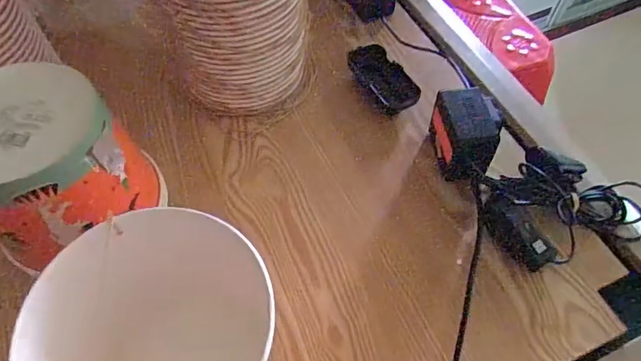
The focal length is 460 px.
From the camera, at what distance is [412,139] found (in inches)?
21.52

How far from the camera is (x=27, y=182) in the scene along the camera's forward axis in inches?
13.60

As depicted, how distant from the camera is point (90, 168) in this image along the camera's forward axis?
0.375 metres

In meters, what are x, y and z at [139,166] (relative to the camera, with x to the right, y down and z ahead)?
(-0.191, -0.015, 0.486)

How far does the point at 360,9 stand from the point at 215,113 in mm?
273

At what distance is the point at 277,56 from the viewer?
0.539 meters

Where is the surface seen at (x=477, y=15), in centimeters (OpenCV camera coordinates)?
(34.1, -35.6, 99.7)

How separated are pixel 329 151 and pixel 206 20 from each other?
0.196m

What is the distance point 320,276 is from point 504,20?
2.588ft

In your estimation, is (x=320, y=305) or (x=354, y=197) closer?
(x=320, y=305)

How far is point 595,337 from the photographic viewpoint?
417 mm

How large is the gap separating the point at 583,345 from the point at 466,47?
42.2cm

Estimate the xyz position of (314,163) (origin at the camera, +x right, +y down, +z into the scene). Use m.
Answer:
(-0.007, -0.020, 0.535)

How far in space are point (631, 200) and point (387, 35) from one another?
0.361m

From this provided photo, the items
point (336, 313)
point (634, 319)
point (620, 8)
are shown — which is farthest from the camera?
point (620, 8)

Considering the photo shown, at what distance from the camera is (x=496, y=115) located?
0.481 metres

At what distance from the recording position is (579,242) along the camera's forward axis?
0.456 metres

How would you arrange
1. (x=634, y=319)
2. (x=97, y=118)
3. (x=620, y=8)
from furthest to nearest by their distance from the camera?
(x=620, y=8)
(x=634, y=319)
(x=97, y=118)

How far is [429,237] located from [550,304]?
5.01 inches

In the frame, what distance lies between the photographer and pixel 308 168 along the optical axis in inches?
20.92

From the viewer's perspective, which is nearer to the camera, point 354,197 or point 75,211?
point 75,211

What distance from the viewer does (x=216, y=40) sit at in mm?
482

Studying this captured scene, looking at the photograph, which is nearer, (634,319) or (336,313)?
(336,313)
